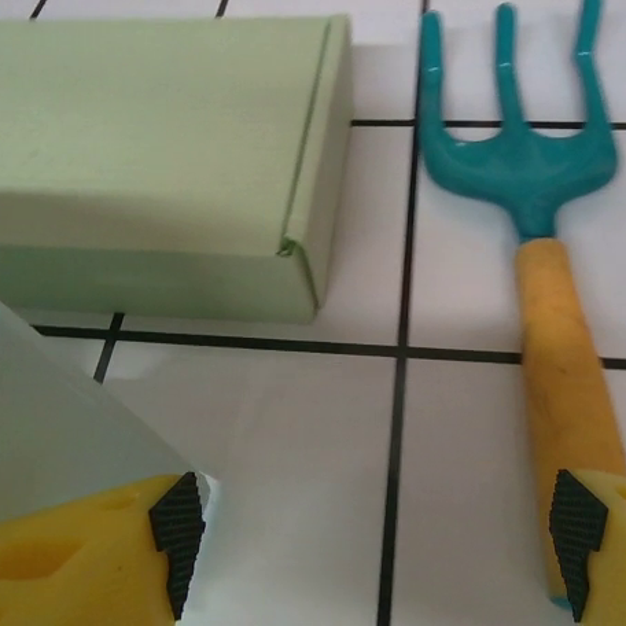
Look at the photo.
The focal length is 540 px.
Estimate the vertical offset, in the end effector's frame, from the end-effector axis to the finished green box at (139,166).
1.4 in up
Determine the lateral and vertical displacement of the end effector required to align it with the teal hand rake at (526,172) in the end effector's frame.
2.2 in right / 1.1 in up
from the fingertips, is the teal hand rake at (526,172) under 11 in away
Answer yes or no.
yes
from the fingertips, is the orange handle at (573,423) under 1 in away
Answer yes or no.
no
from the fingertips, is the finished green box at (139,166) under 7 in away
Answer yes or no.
yes
